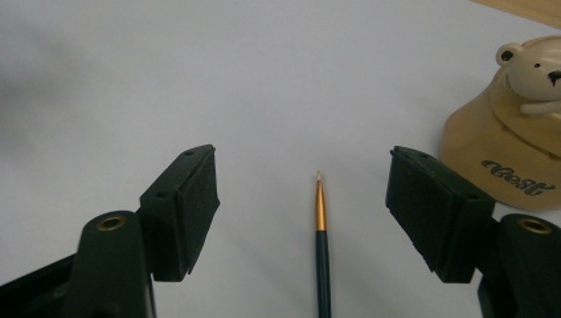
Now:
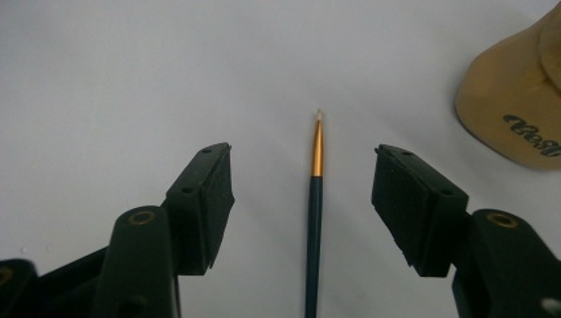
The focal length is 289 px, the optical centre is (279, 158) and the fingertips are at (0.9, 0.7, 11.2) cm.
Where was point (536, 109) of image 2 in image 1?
[505, 152]
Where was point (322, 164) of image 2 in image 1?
[325, 220]
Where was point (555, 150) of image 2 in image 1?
[535, 188]
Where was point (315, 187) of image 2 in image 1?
[320, 241]
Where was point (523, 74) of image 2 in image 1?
[485, 125]
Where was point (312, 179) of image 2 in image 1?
[317, 233]
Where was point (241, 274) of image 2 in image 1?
out of view
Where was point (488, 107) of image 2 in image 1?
[467, 156]
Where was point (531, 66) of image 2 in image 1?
[489, 118]
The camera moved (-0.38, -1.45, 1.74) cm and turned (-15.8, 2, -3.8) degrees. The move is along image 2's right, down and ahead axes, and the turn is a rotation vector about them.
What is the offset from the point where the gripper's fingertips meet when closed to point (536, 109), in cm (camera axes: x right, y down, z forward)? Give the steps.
Match in image 1: (505, 152)
Lens distortion: small
Without the rotation = (505, 152) rotated by (15.8, -2, 3.8) degrees = (500, 86)
Disparity in x = 500 − 536 = -36 px
Pixels from centre = 500 − 279 = 221 px
Depth = (focal length × move right − pixels from centre × move ahead) ÷ disparity = (289 × (-0.38) − 221 × 1.74) ÷ (-36) = (-109.82 − 384.54) ÷ (-36) = -494.36 ÷ (-36) = 13.7 cm
Right of the camera = (x − centre x) × depth ÷ focal length = (536 − 279) × 13.7 ÷ 289 = 12.2 cm
Down from the camera = (y − centre y) × depth ÷ focal length = (109 − 158) × 13.7 ÷ 289 = -2.3 cm
From the fingertips = (right, down, depth) − fingertips = (12.2, -2.3, 13.7) − (0.9, 0.7, 11.2) = (11.3, -3.0, 2.5) cm
Is that point where the fingertips would close? no
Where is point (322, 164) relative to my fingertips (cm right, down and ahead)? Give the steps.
Match in image 1: (325, 220)
Lens distortion: small
Without the rotation = (325, 220) rotated by (15.8, -2, 3.8) degrees = (312, 142)
Disparity in y = 142 − 164 = -22 px
Pixels from centre = 142 − 158 = -16 px
Depth = (focal length × move down − pixels from centre × move ahead) ÷ disparity = (289 × (-1.45) − (-16) × 1.74) ÷ (-22) = (-419.05 − (-27.84)) ÷ (-22) = -391.21 ÷ (-22) = 17.8 cm
Right of the camera = (x − centre x) × depth ÷ focal length = (322 − 279) × 17.8 ÷ 289 = 2.6 cm
Down from the camera = (y − centre y) × depth ÷ focal length = (164 − 158) × 17.8 ÷ 289 = 0.4 cm
From the fingertips = (right, down, depth) − fingertips = (2.6, 0.4, 17.8) − (0.9, 0.7, 11.2) = (1.7, -0.3, 6.6) cm
Is that point where the fingertips would close? no
